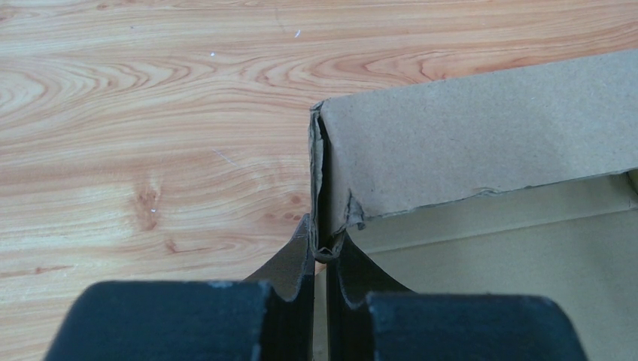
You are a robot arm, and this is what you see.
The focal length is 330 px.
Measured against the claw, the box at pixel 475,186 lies right.
